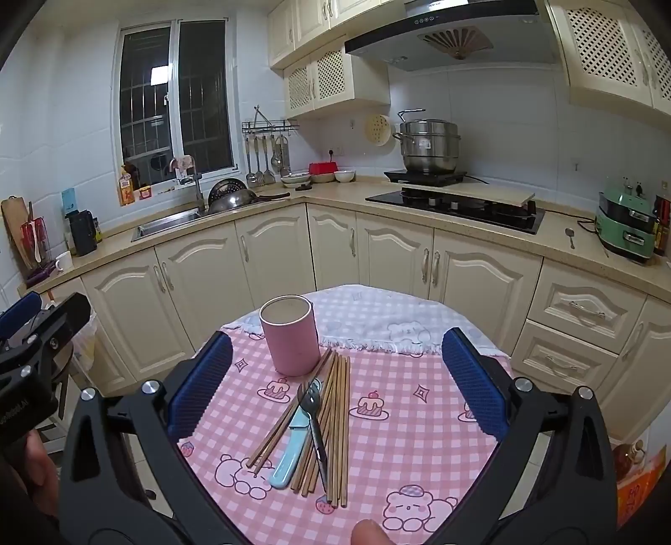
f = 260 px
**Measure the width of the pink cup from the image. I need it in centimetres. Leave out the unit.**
7.9

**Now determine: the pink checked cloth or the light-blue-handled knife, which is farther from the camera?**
light-blue-handled knife

